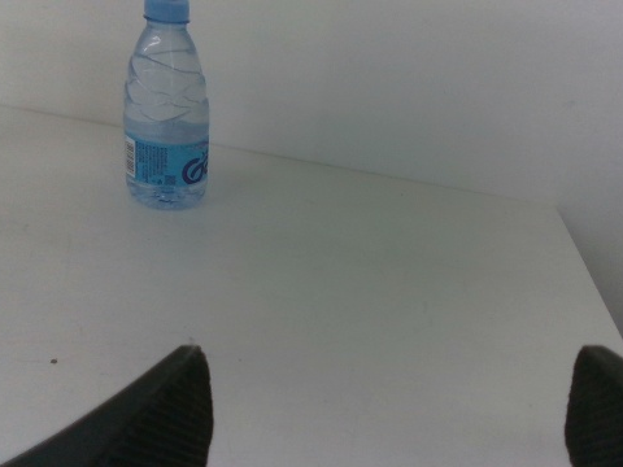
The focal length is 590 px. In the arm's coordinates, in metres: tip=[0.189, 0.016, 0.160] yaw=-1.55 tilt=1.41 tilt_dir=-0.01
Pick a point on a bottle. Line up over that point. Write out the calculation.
Bottle: at (165, 97)
Going straight down, the gripper lands: below the picture
Gap right in the picture ≈ -0.147 m
Gap up in the picture ≈ 0.362 m
Picture right, in the arm's axes = (cos(yaw), sin(yaw)) = (cos(-1.55), sin(-1.55)) = (0.021, -1.000)
Picture up, in the arm's axes = (-sin(yaw), cos(yaw)) = (1.000, 0.021)
Move = gap right · picture right + gap up · picture up = -0.147 · (0.021, -1.000) + 0.362 · (1.000, 0.021) = (0.359, 0.155) m
Target = tip + move = (0.189, 0.016) + (0.359, 0.155) = (0.548, 0.171) m
Distance to move = √(0.359² + 0.155²) = 0.391 m
Already lined up (within 0.02 m)? 0.391 ≥ 0.02, so no
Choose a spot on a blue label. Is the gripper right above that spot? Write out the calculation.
Blue label: at (161, 164)
Going straight down, the gripper lands: below the picture
Gap right in the picture ≈ -0.147 m
Gap up in the picture ≈ 0.359 m
Picture right, in the arm's axes = (cos(yaw), sin(yaw)) = (cos(-1.55), sin(-1.55)) = (0.021, -1.000)
Picture up, in the arm's axes = (-sin(yaw), cos(yaw)) = (1.000, 0.021)
Move = gap right · picture right + gap up · picture up = -0.147 · (0.021, -1.000) + 0.359 · (1.000, 0.021) = (0.356, 0.155) m
Target = tip + move = (0.189, 0.016) + (0.356, 0.155) = (0.545, 0.171) m
Distance to move = √(0.356² + 0.155²) = 0.388 m
Lined up (within 0.02 m)? 0.388 ≥ 0.02, so no
